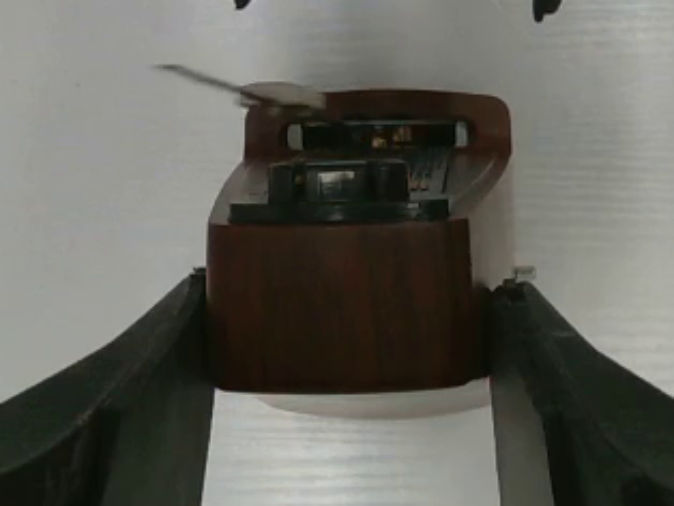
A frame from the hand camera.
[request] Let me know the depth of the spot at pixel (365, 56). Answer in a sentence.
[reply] The depth is 12.3 inches.
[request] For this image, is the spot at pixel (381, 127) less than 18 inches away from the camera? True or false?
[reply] true
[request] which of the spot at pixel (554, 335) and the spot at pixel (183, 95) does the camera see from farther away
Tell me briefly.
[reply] The spot at pixel (183, 95).
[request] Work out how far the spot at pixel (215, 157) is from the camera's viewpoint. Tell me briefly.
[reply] Roughly 12.5 inches from the viewpoint.
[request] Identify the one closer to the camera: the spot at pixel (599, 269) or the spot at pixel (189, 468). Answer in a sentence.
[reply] It's the spot at pixel (189, 468).
